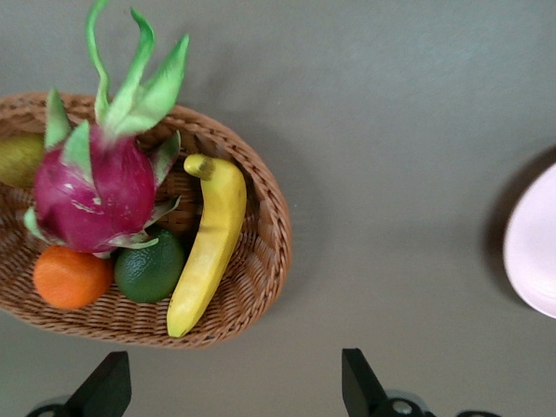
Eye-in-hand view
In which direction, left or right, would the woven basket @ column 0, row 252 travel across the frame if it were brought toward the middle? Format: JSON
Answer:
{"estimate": "right"}
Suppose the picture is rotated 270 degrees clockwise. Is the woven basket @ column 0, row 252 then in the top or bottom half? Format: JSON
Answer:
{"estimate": "bottom"}
